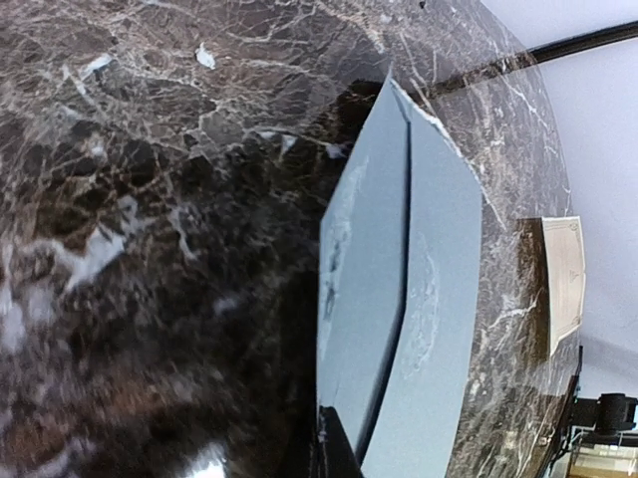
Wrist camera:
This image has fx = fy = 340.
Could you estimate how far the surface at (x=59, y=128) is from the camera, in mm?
Approximately 71mm.

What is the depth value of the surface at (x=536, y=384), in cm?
It's 32.2cm away.

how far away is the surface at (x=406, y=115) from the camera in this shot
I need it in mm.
It's about 169mm away.

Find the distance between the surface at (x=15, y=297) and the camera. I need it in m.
Roughly 0.062m from the viewpoint.

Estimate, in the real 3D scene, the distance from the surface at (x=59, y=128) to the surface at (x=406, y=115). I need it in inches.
6.2in or so.

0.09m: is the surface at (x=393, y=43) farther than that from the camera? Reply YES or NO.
YES.

